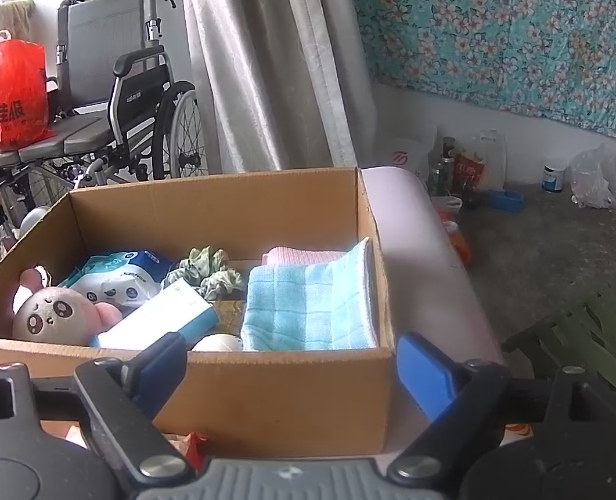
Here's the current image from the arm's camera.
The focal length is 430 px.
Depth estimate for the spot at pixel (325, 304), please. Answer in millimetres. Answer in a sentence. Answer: The spot at pixel (325, 304) sits 379 millimetres from the camera.
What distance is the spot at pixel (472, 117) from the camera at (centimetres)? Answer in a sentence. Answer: The camera is separated from the spot at pixel (472, 117) by 161.0 centimetres.
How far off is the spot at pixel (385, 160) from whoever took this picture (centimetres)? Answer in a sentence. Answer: From the viewpoint of this photo, the spot at pixel (385, 160) is 148.6 centimetres away.
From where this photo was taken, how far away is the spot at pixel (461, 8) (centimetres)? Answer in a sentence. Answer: The spot at pixel (461, 8) lies at roughly 138.3 centimetres from the camera.
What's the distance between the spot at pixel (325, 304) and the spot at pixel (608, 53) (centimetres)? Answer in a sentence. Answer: The distance from the spot at pixel (325, 304) to the spot at pixel (608, 53) is 185.5 centimetres.
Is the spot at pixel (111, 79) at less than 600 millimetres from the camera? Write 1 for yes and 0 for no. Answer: 0
